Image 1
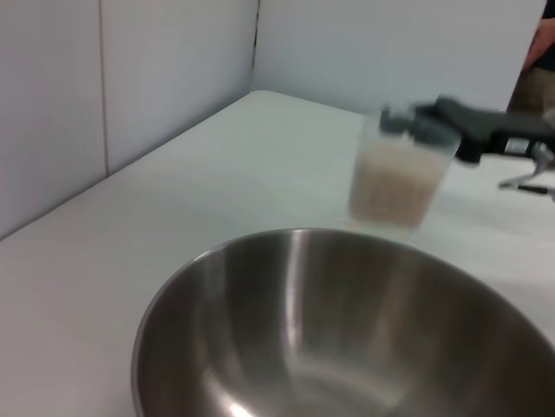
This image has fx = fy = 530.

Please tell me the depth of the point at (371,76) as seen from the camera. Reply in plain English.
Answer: Roughly 79.5 centimeters.
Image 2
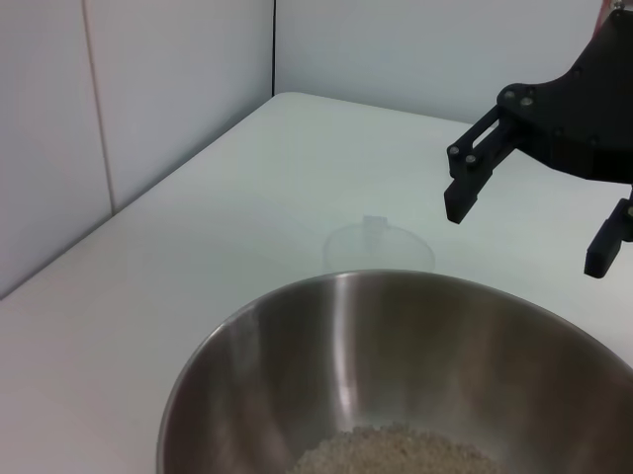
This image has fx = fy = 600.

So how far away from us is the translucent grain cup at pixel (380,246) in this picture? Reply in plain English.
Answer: Estimated at 51.9 centimeters.
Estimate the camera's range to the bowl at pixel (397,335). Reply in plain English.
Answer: I'd say 35.0 centimeters.
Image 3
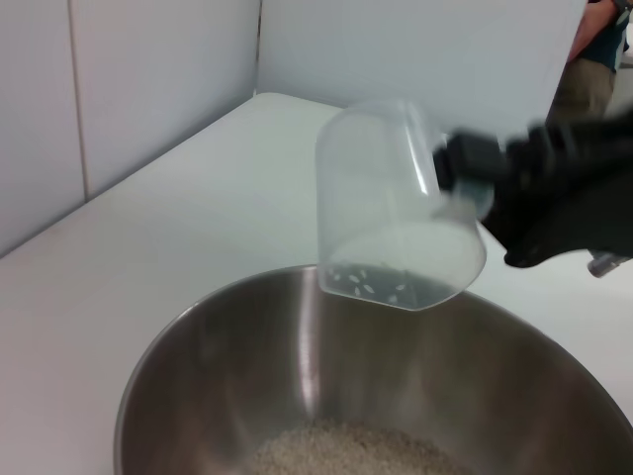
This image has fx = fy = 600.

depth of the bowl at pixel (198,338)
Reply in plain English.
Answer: Maybe 29.9 centimeters.
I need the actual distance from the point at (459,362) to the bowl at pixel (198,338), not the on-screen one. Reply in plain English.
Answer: 14.8 centimeters
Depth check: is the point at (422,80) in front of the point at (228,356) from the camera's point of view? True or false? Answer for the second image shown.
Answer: false
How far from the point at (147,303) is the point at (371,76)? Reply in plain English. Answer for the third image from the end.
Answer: Best guess: 53.5 centimeters.
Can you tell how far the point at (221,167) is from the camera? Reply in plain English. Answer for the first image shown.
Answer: The depth is 60.5 centimeters.
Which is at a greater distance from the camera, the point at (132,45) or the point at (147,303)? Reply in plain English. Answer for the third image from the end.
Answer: Looks like the point at (132,45).
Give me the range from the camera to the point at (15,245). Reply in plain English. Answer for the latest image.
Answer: Looks like 47.7 centimeters.
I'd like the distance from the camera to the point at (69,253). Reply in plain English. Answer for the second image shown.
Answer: It's about 48.9 centimeters away.
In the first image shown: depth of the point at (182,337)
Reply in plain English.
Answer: About 29.9 centimeters.
